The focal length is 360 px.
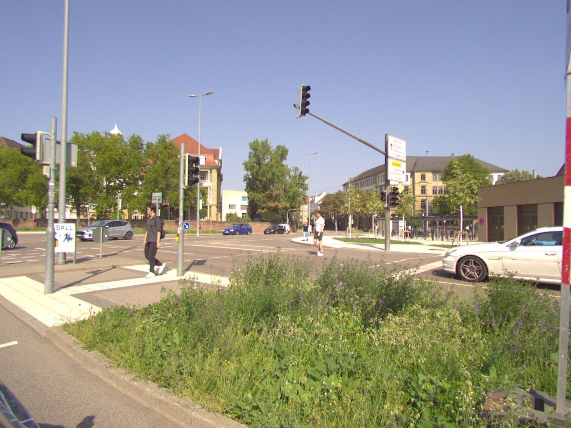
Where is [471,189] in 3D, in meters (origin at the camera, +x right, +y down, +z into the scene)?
(11.59, -1.52, 22.40)

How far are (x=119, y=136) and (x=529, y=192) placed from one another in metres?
69.1

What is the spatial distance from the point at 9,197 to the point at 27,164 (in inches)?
306

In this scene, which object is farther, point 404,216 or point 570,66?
point 404,216

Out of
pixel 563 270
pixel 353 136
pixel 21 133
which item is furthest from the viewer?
pixel 353 136

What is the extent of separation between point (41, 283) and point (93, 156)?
75.6 meters

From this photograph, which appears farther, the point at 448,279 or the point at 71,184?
the point at 71,184

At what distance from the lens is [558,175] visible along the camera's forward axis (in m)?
23.4

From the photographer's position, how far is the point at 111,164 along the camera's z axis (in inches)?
2766

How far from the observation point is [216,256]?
1476cm

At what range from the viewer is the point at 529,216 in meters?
26.0

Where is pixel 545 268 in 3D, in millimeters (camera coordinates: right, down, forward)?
(5688, 1159, 7876)

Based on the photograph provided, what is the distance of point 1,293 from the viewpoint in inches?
278

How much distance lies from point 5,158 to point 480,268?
262ft

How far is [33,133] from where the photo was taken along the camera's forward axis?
6937 mm

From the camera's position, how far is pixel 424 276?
9.40 metres

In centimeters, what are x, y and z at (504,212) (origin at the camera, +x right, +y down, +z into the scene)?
(1703, -9, 2790)

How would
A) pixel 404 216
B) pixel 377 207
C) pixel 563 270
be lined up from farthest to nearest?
1. pixel 377 207
2. pixel 404 216
3. pixel 563 270

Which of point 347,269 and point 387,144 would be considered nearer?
point 347,269

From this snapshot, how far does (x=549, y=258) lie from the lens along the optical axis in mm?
7825

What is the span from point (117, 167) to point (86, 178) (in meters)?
16.9

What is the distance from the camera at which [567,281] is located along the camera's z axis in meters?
7.66

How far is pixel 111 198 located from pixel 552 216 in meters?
68.4
